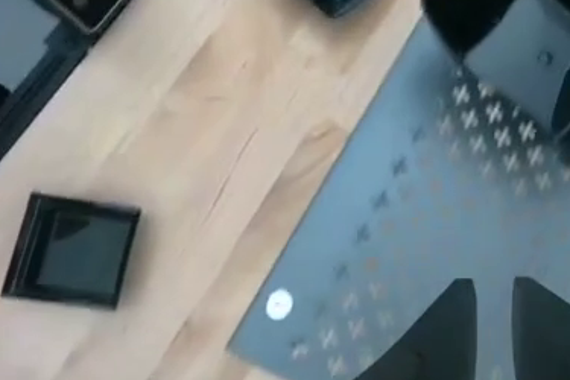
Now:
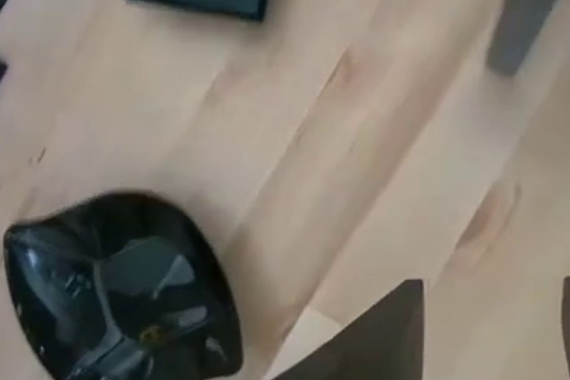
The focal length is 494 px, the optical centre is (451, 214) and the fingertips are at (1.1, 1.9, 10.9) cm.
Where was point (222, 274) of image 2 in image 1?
out of view
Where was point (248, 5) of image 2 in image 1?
[106, 285]
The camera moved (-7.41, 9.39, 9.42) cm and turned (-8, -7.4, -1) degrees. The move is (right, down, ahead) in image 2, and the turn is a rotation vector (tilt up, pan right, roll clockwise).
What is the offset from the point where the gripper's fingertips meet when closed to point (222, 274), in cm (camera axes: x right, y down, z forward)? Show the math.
Match in image 1: out of view, so can't triangulate
Estimated depth ≈ 20.8 cm
Right of the camera = (x - centre x) · depth / focal length = (222 - 451) · 20.8 / 494 = -9.6 cm
Down from the camera = (y - centre y) · depth / focal length = (274 - 214) · 20.8 / 494 = 2.5 cm
From the fingertips = (right, down, depth) - fingertips = (-9.6, 2.5, 20.8) - (1.1, 1.9, 10.9) = (-10.7, 0.6, 9.9) cm
Between the fingers? no
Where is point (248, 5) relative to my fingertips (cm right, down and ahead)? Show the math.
Match in image 1: (106, 285)
Lens distortion: small
Corrected for the turn = (106, 285) rotated by (8, 7.4, 1) degrees = (196, 208)
Disparity in y = 208 - 5 = 203 px
Pixels from centre = 208 - 214 = -6 px
Depth = (focal length · move down - pixels from centre · move ahead) / disparity = (494 · 9.39 - (-6) · 9.42) / 203 = (4638.66 - (-56.52)) / 203 = 4695.18 / 203 = 23.1 cm
Right of the camera = (x - centre x) · depth / focal length = (248 - 451) · 23.1 / 494 = -9.5 cm
Down from the camera = (y - centre y) · depth / focal length = (5 - 214) · 23.1 / 494 = -9.8 cm
From the fingertips = (right, down, depth) - fingertips = (-9.5, -9.8, 23.1) - (1.1, 1.9, 10.9) = (-10.6, -11.7, 12.2) cm
Between the fingers? no
